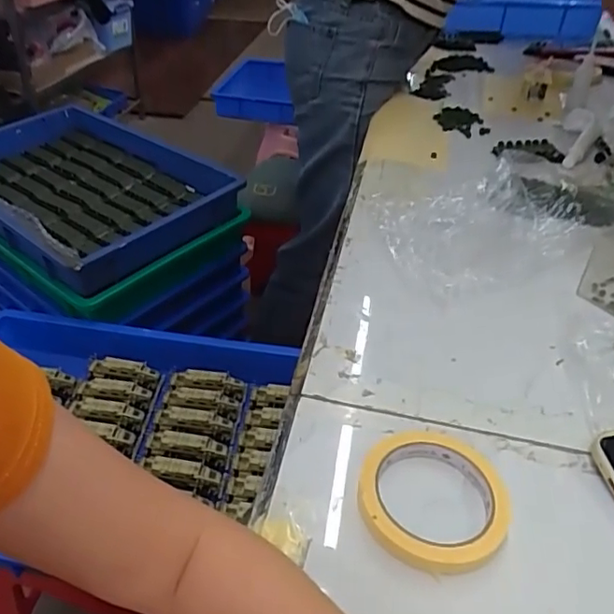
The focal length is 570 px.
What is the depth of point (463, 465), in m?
0.391
